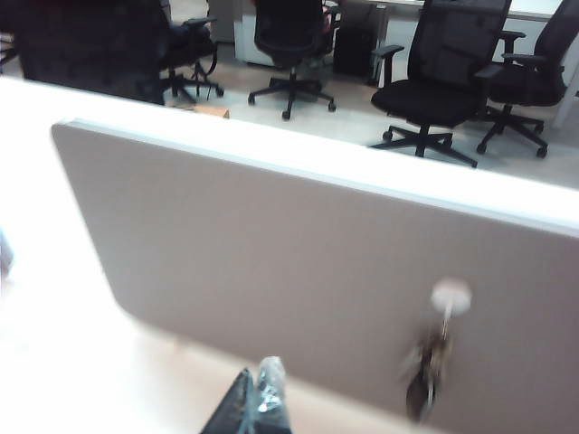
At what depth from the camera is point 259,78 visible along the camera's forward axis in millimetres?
3680

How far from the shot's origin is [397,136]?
9.206 feet

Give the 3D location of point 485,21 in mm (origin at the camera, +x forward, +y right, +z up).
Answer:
(2178, 1005, 1026)

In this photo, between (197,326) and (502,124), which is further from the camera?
(502,124)

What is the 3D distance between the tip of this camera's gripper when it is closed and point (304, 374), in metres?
0.453

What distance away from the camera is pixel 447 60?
2360 mm

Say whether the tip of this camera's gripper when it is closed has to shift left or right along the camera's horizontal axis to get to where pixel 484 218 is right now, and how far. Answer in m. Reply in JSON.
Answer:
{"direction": "right", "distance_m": 0.146}

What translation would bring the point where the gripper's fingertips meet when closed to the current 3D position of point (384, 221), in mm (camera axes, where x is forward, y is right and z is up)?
(237, 81, 33)

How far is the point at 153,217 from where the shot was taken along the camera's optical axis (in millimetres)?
435

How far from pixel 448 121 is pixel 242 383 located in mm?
2251

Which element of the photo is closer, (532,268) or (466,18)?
(532,268)

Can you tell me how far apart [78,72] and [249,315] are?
1.453 meters

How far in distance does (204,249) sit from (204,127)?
12.7 centimetres

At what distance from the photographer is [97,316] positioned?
627 mm

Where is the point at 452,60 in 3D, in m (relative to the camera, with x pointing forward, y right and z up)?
(2.339, 0.894, 0.880)

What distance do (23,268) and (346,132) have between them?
239.4 cm

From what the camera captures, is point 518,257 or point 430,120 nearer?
point 518,257

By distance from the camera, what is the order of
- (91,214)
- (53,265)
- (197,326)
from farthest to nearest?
(53,265) > (197,326) > (91,214)

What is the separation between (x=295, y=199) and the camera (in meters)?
0.352

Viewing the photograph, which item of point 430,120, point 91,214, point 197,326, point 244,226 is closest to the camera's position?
point 244,226

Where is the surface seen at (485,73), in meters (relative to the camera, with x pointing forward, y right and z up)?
(2.108, 0.971, 0.724)

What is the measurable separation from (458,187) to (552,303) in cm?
11.7

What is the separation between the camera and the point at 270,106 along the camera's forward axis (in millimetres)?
3188

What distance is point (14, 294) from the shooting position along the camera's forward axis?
0.657 metres

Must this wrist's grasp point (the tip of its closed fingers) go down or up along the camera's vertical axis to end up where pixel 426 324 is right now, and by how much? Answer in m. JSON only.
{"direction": "down", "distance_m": 0.065}

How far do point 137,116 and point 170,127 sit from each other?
0.185 feet

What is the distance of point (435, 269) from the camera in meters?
0.344
